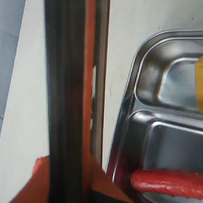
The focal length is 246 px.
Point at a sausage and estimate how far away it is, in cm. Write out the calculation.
Position in the image: (175, 183)
Edge pixels: (174, 195), (176, 170)
Size in the image = sqrt((176 - 174)^2 + (195 - 170)^2) = 25 px
Physical size ≈ 2.7 cm
Depth = focal length * physical size / size in the image = 246 * 2.7 / 25 = 26.6 cm
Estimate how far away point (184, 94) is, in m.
0.304
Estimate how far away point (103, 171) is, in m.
0.098
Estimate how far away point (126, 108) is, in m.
0.291
